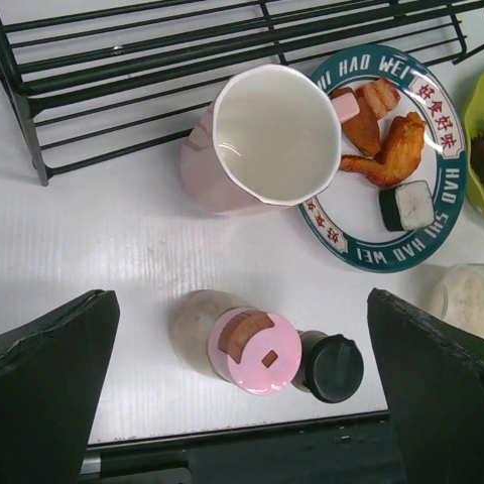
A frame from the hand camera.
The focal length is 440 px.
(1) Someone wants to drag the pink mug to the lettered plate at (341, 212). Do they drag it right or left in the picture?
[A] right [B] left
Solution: [A]
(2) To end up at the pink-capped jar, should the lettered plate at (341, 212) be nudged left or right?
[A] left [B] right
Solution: [A]
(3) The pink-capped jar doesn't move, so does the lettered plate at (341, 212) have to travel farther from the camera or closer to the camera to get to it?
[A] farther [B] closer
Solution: [B]
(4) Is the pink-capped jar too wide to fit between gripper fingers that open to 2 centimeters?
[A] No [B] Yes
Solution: [B]
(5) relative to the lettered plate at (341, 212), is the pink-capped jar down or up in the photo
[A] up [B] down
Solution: [B]
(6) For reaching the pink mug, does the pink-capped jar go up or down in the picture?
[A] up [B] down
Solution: [A]
